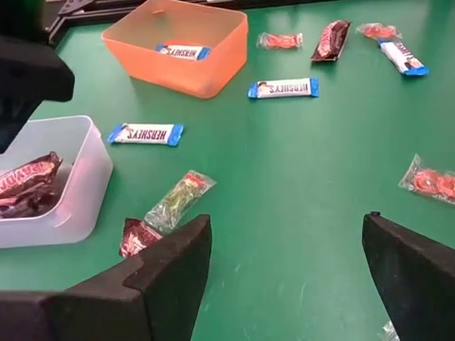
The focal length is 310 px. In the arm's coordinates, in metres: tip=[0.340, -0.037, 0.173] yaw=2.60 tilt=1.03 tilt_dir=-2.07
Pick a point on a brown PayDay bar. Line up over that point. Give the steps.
Brown PayDay bar: at (33, 174)
Going straight down, the gripper lands at: (290, 333)
Offset right in the image ≈ -0.276 m
Offset up in the image ≈ 0.157 m
Image right, in the arm's axes = (cos(yaw), sin(yaw)) = (cos(2.60), sin(2.60)) = (-0.857, 0.516)
Image up, in the arm's axes = (-sin(yaw), cos(yaw)) = (-0.516, -0.857)
Move = offset right × image right + offset up × image up = -0.276 × (-0.857, 0.516) + 0.157 × (-0.516, -0.857) = (0.156, -0.277) m
New position = tip + move = (0.340, -0.037) + (0.156, -0.277) = (0.496, -0.314) m
Distance to move = √(0.156² + (-0.277)²) = 0.318 m
Already lined up (within 0.02 m)? 0.318 ≥ 0.02, so no
